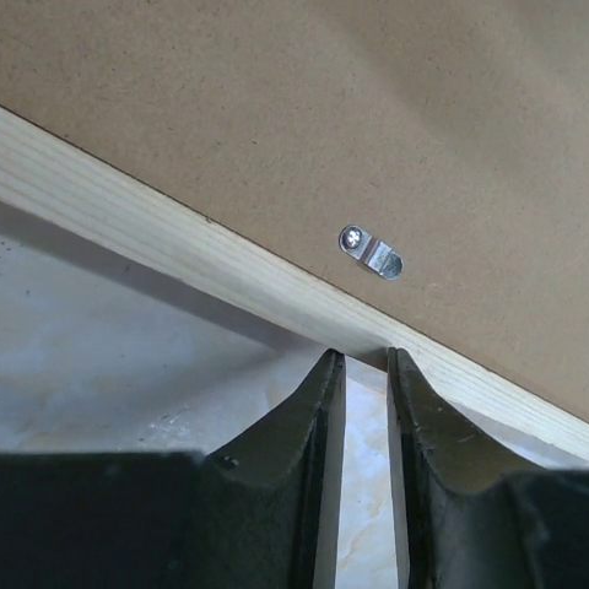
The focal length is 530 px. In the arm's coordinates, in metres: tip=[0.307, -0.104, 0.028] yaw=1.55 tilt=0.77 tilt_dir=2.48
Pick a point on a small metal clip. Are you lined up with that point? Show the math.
Small metal clip: at (369, 250)
Going straight down, the gripper lands at: (339, 345)
Offset right in the image ~ 0.009 m
Offset up in the image ~ 0.029 m
Image right, in the arm's axes = (cos(yaw), sin(yaw)) = (cos(1.55), sin(1.55)) = (0.021, 1.000)
Image up, in the arm's axes = (-sin(yaw), cos(yaw)) = (-1.000, 0.021)
Move = offset right * image right + offset up * image up = 0.009 * (0.021, 1.000) + 0.029 * (-1.000, 0.021) = (-0.029, 0.010) m
Target = tip + move = (0.307, -0.104) + (-0.029, 0.010) = (0.278, -0.094) m
Length of the move = sqrt((-0.029)**2 + 0.010**2) = 0.031 m
Lined up (within 0.02 m)? 0.031 >= 0.02, so no
